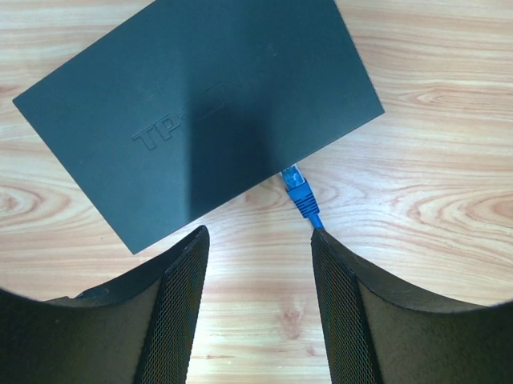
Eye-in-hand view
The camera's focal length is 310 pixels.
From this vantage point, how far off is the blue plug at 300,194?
17.9 cm.
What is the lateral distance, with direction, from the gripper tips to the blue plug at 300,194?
Right by 2.3 cm.
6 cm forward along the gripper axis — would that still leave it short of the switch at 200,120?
No.
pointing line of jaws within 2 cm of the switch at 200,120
No.
